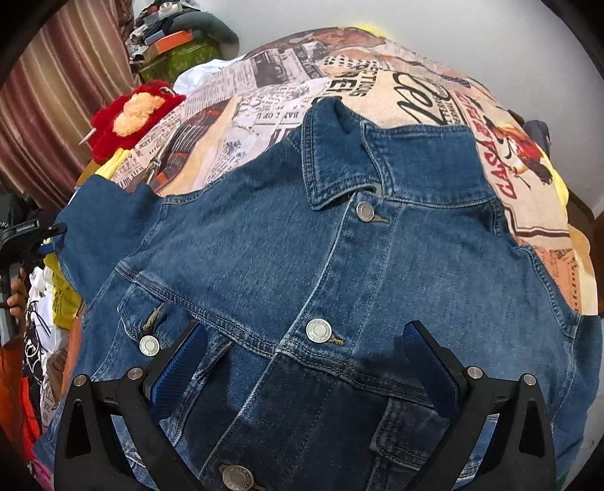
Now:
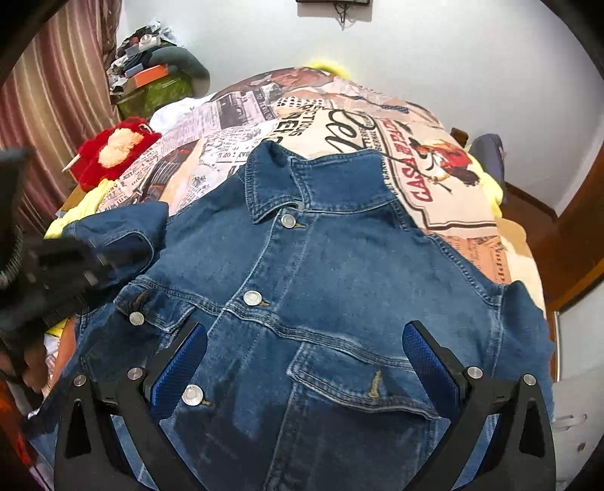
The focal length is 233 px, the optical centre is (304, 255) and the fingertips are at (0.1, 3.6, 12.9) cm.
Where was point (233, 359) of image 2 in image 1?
[295, 427]
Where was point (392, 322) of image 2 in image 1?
[486, 362]
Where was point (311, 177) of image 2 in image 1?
[392, 152]
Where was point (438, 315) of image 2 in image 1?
[524, 347]
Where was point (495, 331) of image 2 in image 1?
[570, 371]
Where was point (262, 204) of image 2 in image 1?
[328, 183]
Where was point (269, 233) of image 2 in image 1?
[338, 226]
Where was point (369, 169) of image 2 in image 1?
[464, 150]
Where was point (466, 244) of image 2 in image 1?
[549, 258]
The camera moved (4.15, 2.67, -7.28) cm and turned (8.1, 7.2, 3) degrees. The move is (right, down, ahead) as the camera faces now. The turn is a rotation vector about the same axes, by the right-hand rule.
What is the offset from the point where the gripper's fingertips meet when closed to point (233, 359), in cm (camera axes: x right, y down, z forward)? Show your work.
Match in image 1: (295, 427)
Lens distortion: too large to triangulate
Estimated depth ≈ 15.4 cm
Right of the camera ≈ -5.2 cm
Down from the camera ≈ 7.7 cm
Offset = (right, down, depth) - fingertips = (-5.2, 7.7, 15.4) - (0.1, 3.6, 12.9) = (-5.3, 4.1, 2.5) cm
Between the fingers? no
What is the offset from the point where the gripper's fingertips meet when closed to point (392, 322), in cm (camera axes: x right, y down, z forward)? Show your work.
Match in image 1: (486, 362)
Lens distortion: too large to triangulate
Estimated depth ≈ 19.1 cm
Right of the camera ≈ 7.9 cm
Down from the camera ≈ 6.0 cm
Offset = (right, down, depth) - fingertips = (7.9, 6.0, 19.1) - (0.1, 3.6, 12.9) = (7.8, 2.4, 6.2) cm
Between the fingers? no
